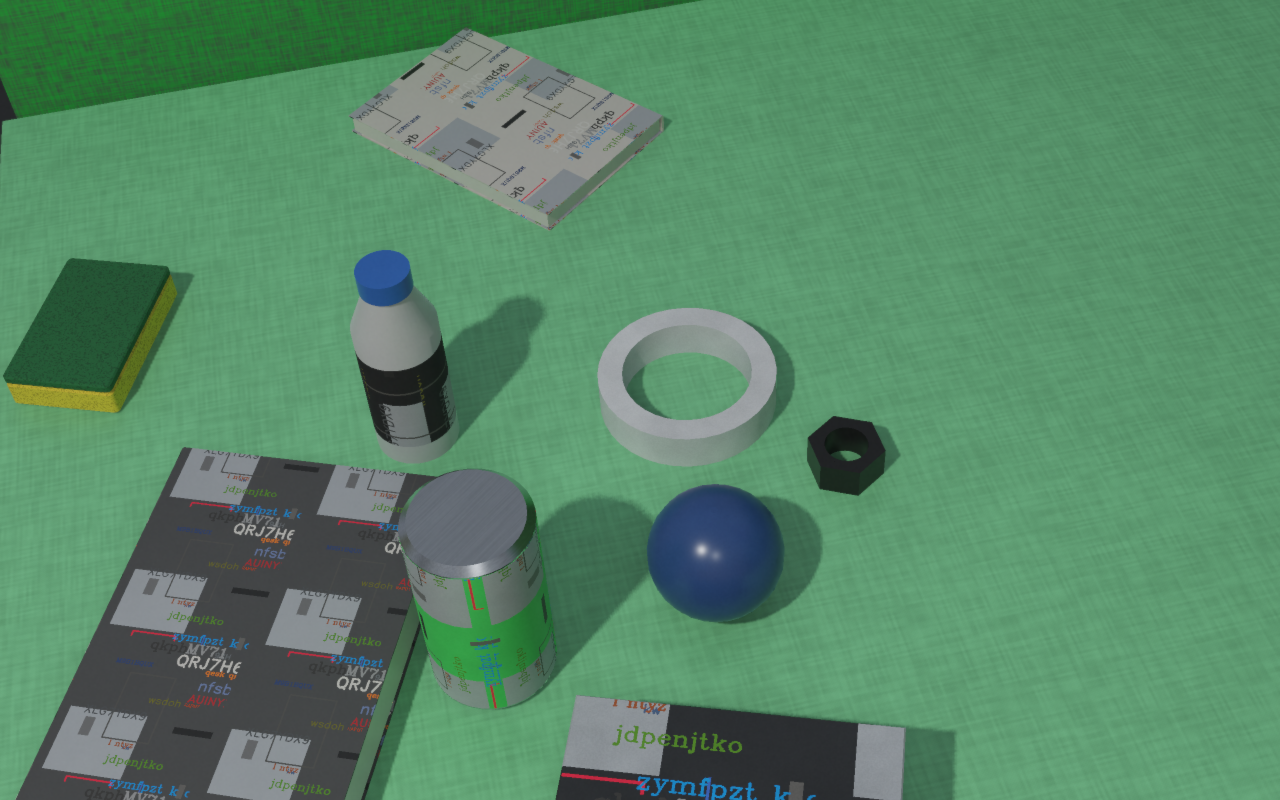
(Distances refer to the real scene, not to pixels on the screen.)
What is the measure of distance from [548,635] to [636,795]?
0.117m

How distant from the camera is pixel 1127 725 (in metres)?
0.854

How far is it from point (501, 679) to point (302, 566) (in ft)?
0.437

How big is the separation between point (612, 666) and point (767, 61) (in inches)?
20.53

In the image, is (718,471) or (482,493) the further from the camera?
(718,471)

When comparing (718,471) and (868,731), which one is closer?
(868,731)

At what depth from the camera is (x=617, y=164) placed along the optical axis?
115.6 centimetres

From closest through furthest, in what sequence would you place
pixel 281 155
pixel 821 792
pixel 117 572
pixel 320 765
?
pixel 821 792 → pixel 320 765 → pixel 117 572 → pixel 281 155

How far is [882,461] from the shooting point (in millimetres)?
959

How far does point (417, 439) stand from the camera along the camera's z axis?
0.976m

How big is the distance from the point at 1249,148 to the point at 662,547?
21.14 inches

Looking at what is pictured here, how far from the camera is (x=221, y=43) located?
1.317m

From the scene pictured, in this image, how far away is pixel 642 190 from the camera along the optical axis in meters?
1.142

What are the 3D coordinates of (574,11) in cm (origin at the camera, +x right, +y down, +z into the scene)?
(-5.2, -31.1, 136.6)

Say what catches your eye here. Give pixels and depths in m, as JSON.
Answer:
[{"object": "bottle", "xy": [402, 361], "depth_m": 0.928}, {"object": "book", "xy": [507, 127], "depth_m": 1.171}]

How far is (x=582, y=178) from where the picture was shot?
3.712ft

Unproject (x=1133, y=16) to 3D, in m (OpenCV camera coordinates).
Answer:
(0.360, -0.280, 1.243)

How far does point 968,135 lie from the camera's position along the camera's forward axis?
45.79 inches
